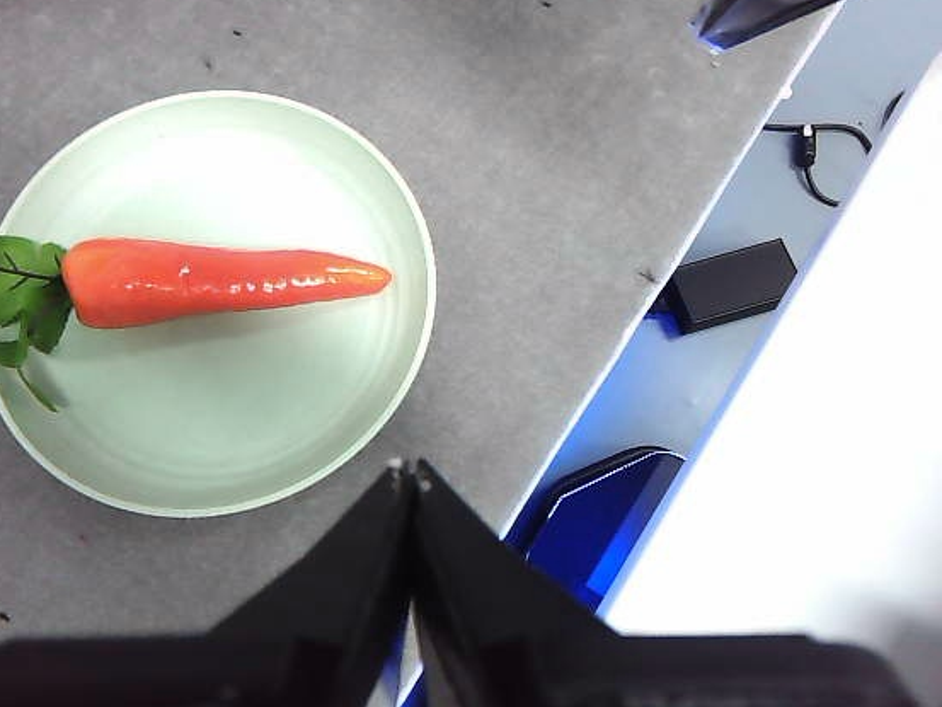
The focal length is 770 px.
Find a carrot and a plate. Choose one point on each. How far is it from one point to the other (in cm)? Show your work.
Carrot: at (126, 281), depth ~ 32.1 cm
Plate: at (210, 414), depth ~ 34.2 cm
Difference in the image plane ~ 6.4 cm
Depth difference = 34.2 - 32.1 = 2.1 cm
Straight-line distance = sqrt(difference in the image plane**2 + depth difference**2) = sqrt(6.4**2 + 2.1**2) = 6.7 cm
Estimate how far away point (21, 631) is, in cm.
32.3
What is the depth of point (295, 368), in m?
0.35
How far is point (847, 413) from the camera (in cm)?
33.2
